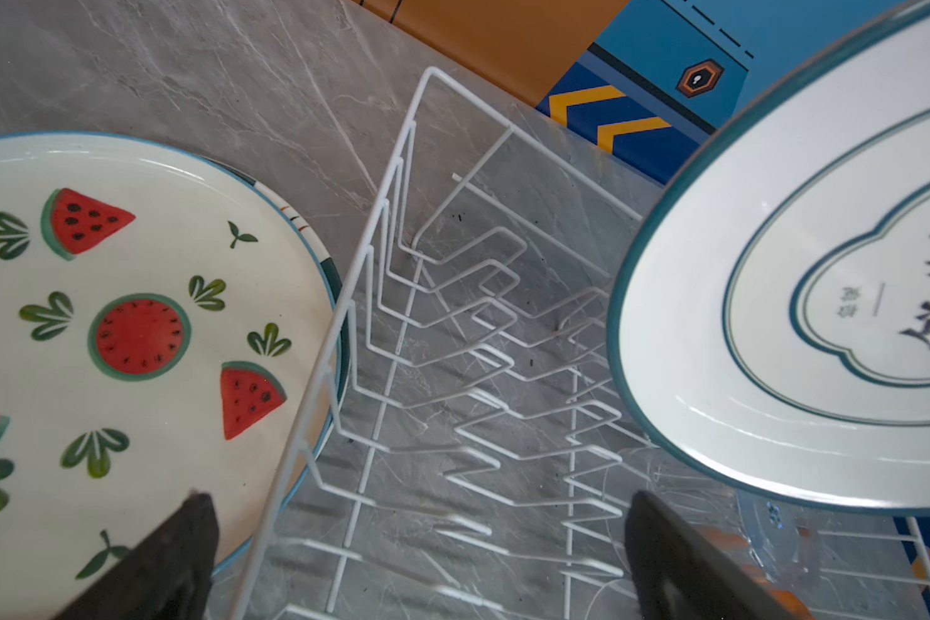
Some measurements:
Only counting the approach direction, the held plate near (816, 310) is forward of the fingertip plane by 5.9 centimeters.
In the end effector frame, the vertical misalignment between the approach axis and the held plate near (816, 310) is 1.5 centimeters up.
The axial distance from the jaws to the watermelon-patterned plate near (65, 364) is 8.4 centimeters.
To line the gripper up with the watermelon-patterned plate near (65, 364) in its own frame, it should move 15.0 centimeters left and 2.3 centimeters down.
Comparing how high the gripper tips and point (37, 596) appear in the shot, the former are higher.
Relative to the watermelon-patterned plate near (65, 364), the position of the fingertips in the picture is lower.
